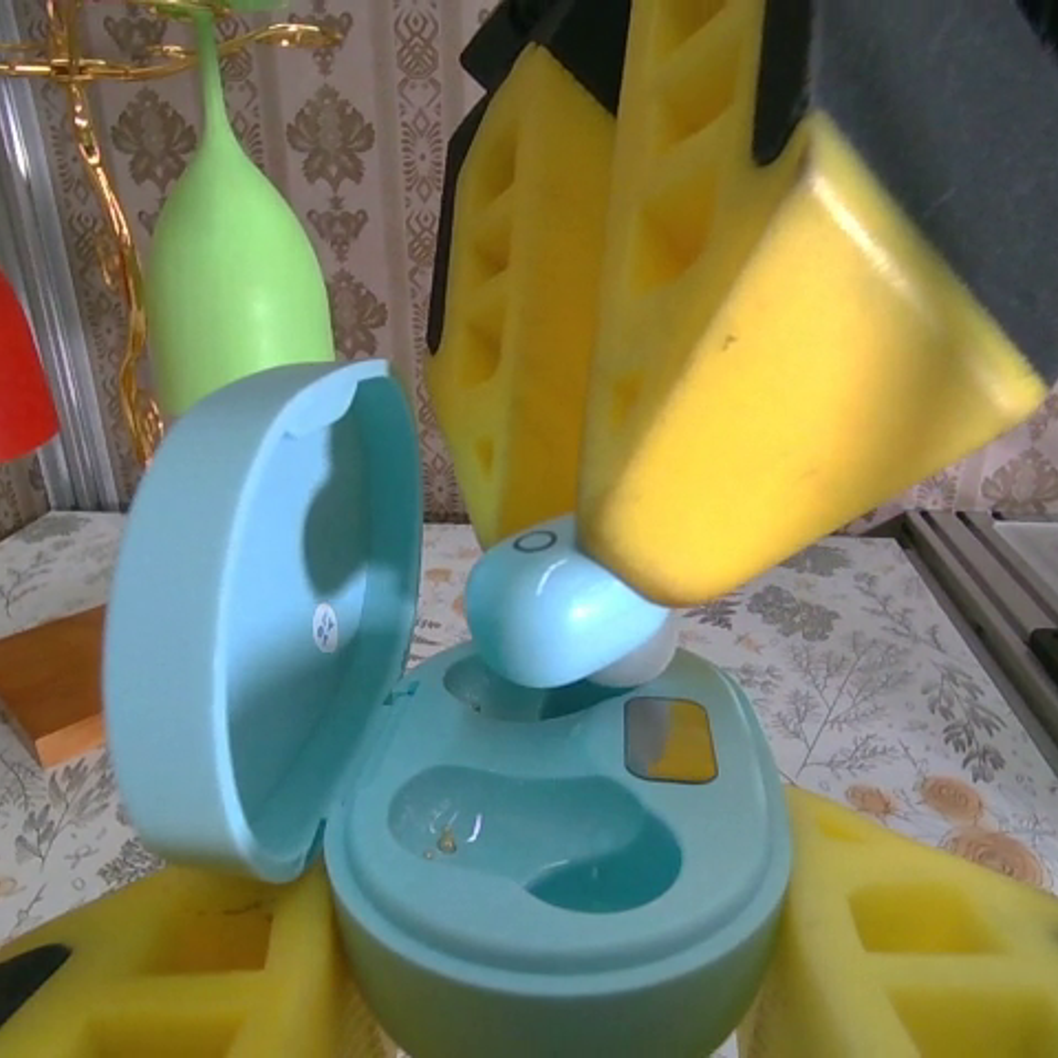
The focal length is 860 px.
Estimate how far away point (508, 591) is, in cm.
7.4
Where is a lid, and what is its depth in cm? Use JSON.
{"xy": [261, 616], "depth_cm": 7.2}
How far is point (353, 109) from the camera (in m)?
0.642
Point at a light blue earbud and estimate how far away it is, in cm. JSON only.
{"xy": [554, 618], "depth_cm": 7.2}
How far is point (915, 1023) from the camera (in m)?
0.056
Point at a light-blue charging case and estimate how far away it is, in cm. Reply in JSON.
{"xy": [558, 865], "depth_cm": 7.2}
